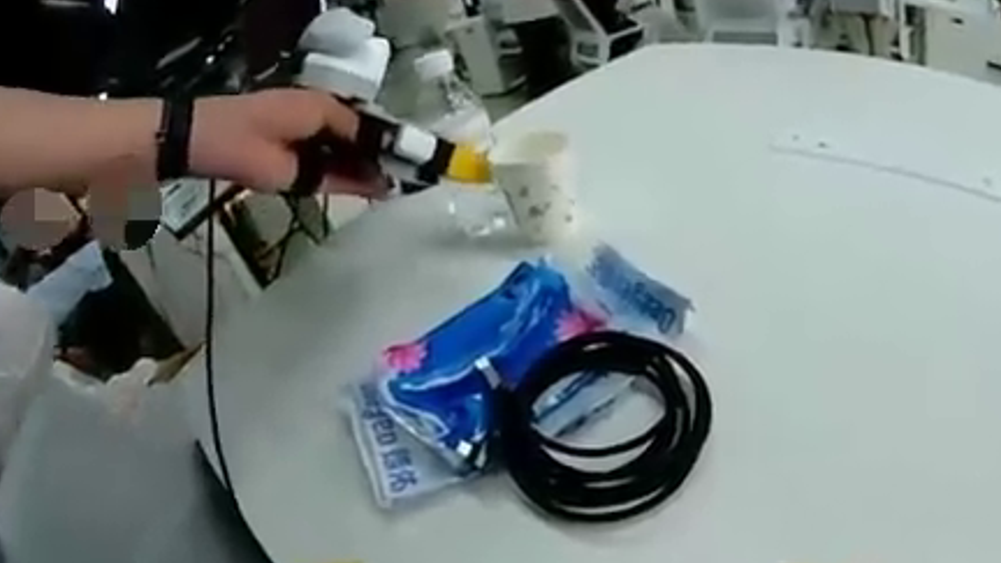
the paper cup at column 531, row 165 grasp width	55 millimetres
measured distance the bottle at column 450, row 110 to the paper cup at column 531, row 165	99 millimetres
